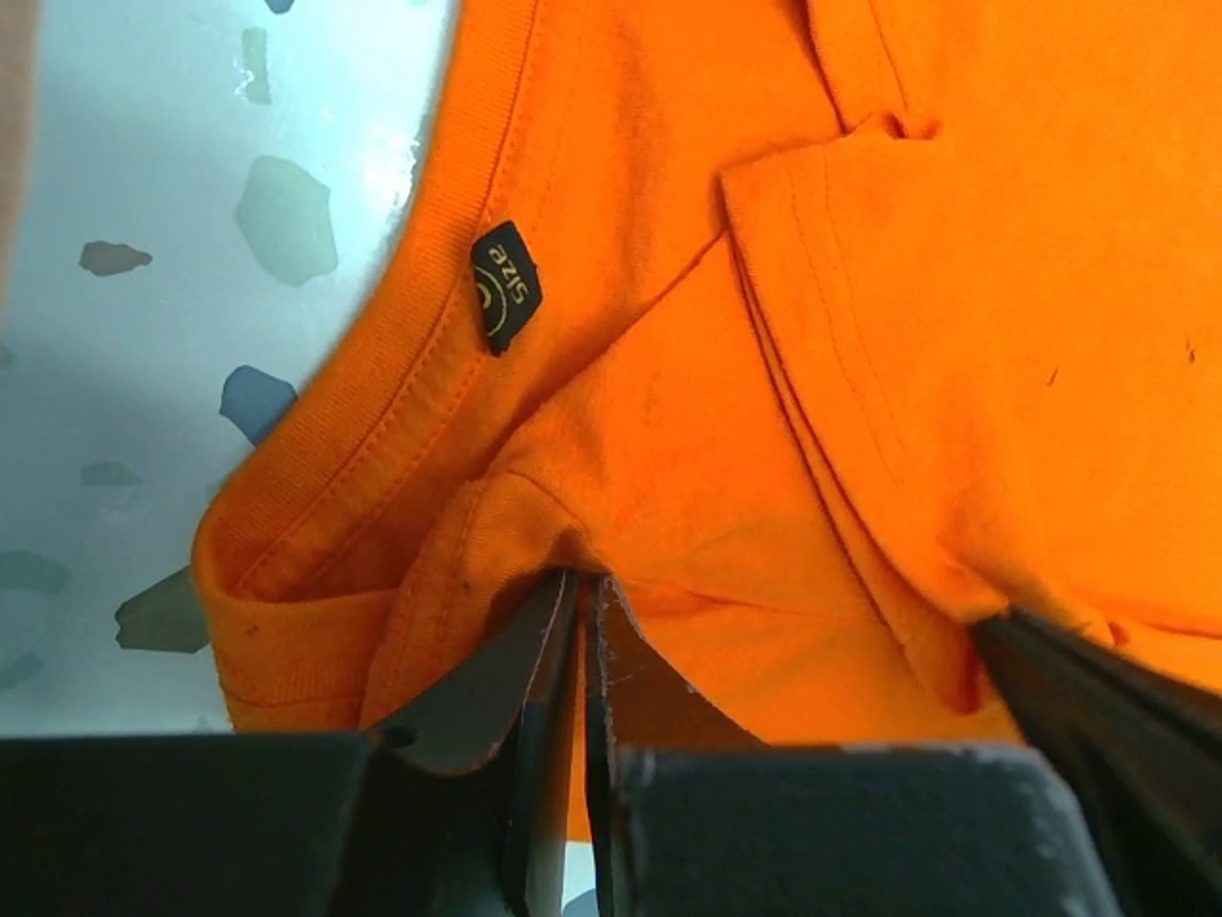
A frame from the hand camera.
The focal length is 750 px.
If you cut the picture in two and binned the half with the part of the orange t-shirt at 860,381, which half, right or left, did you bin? Right
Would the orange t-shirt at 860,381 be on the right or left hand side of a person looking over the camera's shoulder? Right
